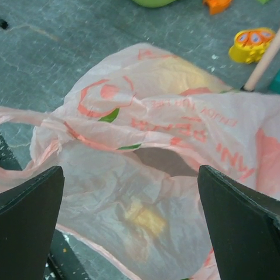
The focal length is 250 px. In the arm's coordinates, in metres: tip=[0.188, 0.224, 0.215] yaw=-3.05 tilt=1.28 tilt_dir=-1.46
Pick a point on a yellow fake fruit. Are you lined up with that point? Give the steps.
Yellow fake fruit: pixel (146, 218)
Spot straight below the gripper: (140, 210)
Error right in the image ≈ 0.007 m
Error up in the image ≈ -0.009 m
Image right, in the arm's axes = (cos(yaw), sin(yaw)) = (cos(-3.05), sin(-3.05)) = (-0.996, -0.091)
Image up, in the arm's axes = (-sin(yaw), cos(yaw)) = (0.091, -0.996)
Move = error right · image right + error up · image up = 0.007 · (-0.996, -0.091) + (-0.009) · (0.091, -0.996) = (-0.008, 0.008) m
Target = tip + move = (0.188, 0.224) + (-0.008, 0.008) = (0.180, 0.232) m
Length of the move = √((-0.008)² + 0.008²) = 0.011 m
Lined up (within 0.02 m)? 0.011 < 0.02, so yes
